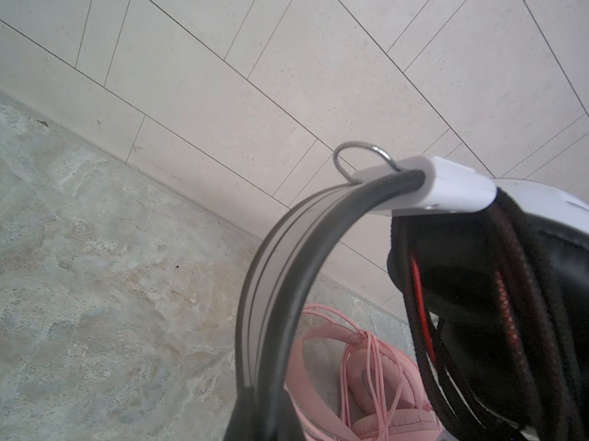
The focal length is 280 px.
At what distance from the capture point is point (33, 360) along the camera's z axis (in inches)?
7.37

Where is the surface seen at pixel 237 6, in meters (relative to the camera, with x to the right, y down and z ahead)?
(-0.073, -0.245, 0.355)

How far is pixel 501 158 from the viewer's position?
527mm

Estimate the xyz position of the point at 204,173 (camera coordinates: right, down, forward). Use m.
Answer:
(-0.157, -0.073, 0.467)

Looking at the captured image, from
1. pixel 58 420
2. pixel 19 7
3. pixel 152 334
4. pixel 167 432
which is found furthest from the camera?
pixel 19 7

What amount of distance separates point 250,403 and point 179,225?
367 millimetres

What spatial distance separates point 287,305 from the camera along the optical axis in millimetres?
71

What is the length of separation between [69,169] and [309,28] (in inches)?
13.81

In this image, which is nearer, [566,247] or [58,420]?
[566,247]

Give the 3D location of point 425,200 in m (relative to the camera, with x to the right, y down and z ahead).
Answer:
(0.037, -0.005, 0.086)

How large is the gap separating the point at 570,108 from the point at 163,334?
64.8 centimetres

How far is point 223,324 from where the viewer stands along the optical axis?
0.337m

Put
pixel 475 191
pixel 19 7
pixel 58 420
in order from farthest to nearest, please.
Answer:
pixel 19 7, pixel 58 420, pixel 475 191

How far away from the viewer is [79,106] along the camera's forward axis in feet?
1.246

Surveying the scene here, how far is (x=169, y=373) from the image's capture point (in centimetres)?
25.4

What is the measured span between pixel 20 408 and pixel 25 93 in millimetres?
396

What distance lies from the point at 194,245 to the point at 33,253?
186mm

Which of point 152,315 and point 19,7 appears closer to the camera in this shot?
point 152,315

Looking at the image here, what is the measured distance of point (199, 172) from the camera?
46.4 centimetres

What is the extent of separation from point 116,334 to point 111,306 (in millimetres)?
28

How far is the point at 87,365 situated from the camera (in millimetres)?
210

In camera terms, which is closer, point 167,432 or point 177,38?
point 167,432

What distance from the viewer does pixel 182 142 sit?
43.4 centimetres
